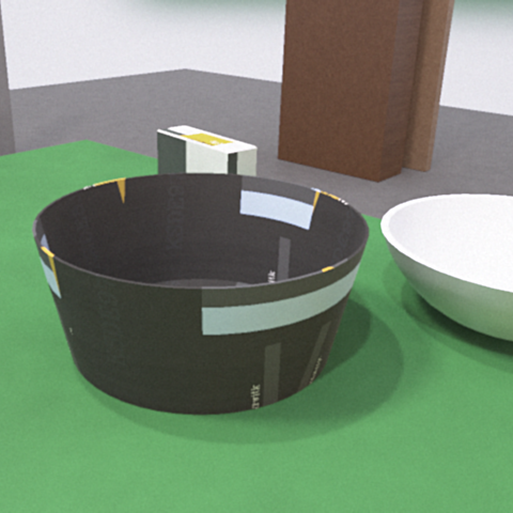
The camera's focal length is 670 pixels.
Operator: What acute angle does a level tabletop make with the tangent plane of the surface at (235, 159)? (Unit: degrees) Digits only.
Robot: 90
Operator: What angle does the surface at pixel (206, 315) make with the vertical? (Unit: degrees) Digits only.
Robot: 11
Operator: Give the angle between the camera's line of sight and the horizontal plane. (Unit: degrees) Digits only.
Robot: 23
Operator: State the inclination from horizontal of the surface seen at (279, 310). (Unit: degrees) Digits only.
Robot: 79
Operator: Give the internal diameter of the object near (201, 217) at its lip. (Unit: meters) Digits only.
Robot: 0.127
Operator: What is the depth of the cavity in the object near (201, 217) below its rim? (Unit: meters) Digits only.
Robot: 0.051
